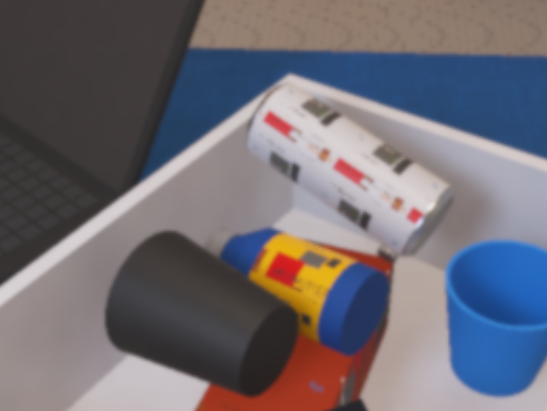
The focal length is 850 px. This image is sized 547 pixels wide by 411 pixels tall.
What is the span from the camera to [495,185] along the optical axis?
0.590 meters

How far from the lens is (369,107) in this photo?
2.054 feet

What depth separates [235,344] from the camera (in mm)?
435

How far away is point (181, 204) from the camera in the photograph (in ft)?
1.920

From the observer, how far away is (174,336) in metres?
0.450

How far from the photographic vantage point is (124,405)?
55.9cm

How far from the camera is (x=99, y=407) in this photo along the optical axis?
0.558 m
